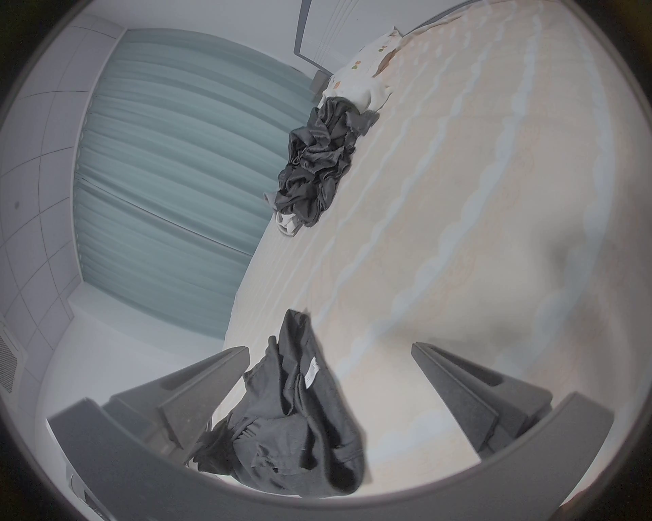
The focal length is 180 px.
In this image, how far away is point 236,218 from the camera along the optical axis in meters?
1.507

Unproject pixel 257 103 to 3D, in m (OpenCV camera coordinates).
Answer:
(-0.541, -1.250, 1.053)

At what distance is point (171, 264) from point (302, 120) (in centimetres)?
194.9

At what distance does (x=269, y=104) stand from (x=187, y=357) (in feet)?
9.793

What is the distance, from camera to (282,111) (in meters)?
1.135

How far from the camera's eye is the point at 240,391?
1.362 feet

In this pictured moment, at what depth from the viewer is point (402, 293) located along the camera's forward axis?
12.6 cm

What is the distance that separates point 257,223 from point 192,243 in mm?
721

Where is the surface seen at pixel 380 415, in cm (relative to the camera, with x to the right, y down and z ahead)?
(3.8, 10.7, 9.5)

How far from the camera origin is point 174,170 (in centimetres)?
112.3

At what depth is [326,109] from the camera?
0.976 feet

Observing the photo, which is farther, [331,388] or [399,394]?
[331,388]

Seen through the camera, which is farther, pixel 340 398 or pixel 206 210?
pixel 206 210

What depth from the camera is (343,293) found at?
0.188 m

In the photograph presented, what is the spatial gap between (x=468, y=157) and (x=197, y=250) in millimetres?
2029

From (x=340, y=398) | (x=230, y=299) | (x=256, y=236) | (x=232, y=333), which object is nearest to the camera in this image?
(x=340, y=398)

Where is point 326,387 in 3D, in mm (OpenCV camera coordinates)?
(1, 118, 143)

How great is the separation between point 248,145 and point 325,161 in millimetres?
1325

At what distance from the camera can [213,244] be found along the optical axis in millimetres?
1563

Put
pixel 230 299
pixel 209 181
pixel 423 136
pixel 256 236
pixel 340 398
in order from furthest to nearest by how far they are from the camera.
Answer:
pixel 230 299 → pixel 256 236 → pixel 209 181 → pixel 423 136 → pixel 340 398

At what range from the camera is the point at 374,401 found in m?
0.104

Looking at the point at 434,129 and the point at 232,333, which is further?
the point at 232,333

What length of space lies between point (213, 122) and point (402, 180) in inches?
65.54
